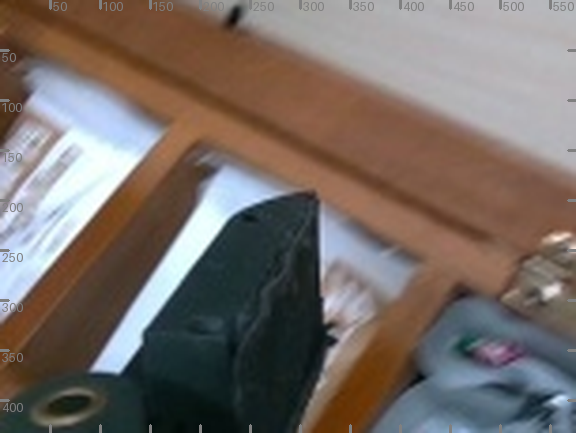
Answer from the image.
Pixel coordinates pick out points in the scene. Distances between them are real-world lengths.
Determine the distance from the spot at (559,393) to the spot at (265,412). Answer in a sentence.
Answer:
The spot at (559,393) and the spot at (265,412) are 2.7 inches apart.
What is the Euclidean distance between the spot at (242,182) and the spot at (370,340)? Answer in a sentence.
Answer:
The distance separating the spot at (242,182) and the spot at (370,340) is roughly 1.8 inches.
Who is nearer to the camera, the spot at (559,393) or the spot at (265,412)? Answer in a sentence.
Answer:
Weighing the spot at (559,393) against the spot at (265,412) for camera distance, the nearer is the spot at (265,412).
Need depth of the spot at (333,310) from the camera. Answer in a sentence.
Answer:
Seen from the camera, the spot at (333,310) lies at a depth of 6.2 inches.
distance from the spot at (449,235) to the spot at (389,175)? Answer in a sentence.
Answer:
In the real scene, the spot at (449,235) and the spot at (389,175) are separated by 0.7 inches, point to point.
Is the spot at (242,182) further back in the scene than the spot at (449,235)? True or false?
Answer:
True
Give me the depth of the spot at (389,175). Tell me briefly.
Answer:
The spot at (389,175) is at a depth of 6.0 inches.
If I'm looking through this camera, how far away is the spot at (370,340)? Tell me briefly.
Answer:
The scene depth at the spot at (370,340) is 5.4 inches.
